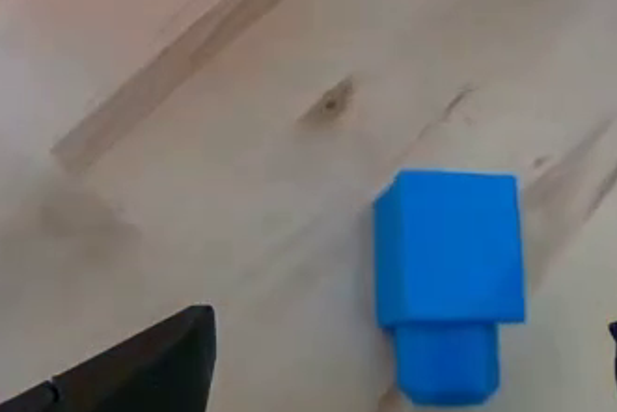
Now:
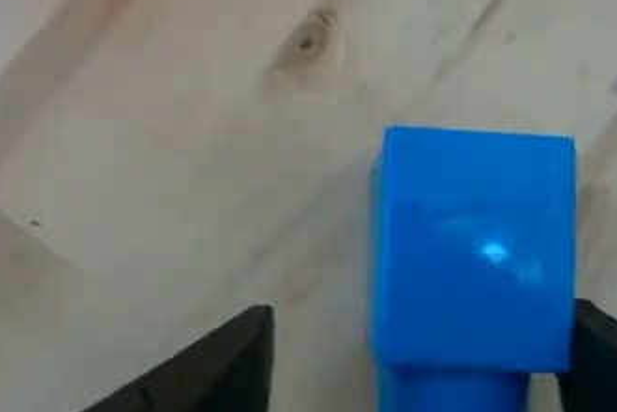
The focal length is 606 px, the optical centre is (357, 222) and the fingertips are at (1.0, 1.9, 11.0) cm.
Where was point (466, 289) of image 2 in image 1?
[454, 267]
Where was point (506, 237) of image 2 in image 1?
[474, 239]
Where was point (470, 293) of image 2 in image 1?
[456, 270]
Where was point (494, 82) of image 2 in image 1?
[459, 149]
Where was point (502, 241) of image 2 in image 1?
[472, 241]
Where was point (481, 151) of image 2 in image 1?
[459, 184]
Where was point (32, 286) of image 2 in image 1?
[115, 249]
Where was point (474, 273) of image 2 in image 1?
[458, 257]
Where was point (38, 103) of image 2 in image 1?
[133, 121]
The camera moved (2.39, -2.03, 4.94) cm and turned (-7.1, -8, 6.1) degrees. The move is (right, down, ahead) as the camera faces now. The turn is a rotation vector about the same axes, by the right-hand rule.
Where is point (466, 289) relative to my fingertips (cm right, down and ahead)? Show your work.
In image 1: (454, 267)
Lens distortion: small
With the camera's turn undone = (454, 267) rotated by (7.1, 8, -6.1) degrees = (544, 177)
Disparity in y = 177 − 289 = -112 px
Pixels from centre = 177 − 222 = -45 px
Depth = (focal length × move down − pixels from centre × move ahead) ÷ disparity = (606 × (-2.03) − (-45) × 4.94) ÷ (-112) = (-1230.18 − (-222.3)) ÷ (-112) = -1007.88 ÷ (-112) = 9.0 cm
Right of the camera = (x − centre x) × depth ÷ focal length = (466 − 357) × 9.0 ÷ 606 = 1.6 cm
Down from the camera = (y − centre y) × depth ÷ focal length = (289 − 222) × 9.0 ÷ 606 = 1.0 cm
Offset = (right, down, depth) − fingertips = (1.6, 1.0, 9.0) − (1.0, 1.9, 11.0) = (0.6, -0.9, -2.0) cm
Between the fingers? maybe
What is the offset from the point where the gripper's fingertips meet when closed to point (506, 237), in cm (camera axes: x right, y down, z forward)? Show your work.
In image 1: (474, 239)
Lens distortion: small
With the camera's turn undone = (474, 239) rotated by (7.1, 8, -6.1) degrees = (563, 145)
Disparity in y = 145 − 237 = -92 px
Pixels from centre = 145 − 222 = -77 px
Depth = (focal length × move down − pixels from centre × move ahead) ÷ disparity = (606 × (-2.03) − (-77) × 4.94) ÷ (-92) = (-1230.18 − (-380.38)) ÷ (-92) = -849.8 ÷ (-92) = 9.2 cm
Right of the camera = (x − centre x) × depth ÷ focal length = (506 − 357) × 9.2 ÷ 606 = 2.3 cm
Down from the camera = (y − centre y) × depth ÷ focal length = (237 − 222) × 9.2 ÷ 606 = 0.2 cm
Offset = (right, down, depth) − fingertips = (2.3, 0.2, 9.2) − (1.0, 1.9, 11.0) = (1.3, -1.7, -1.8) cm
Between the fingers? no
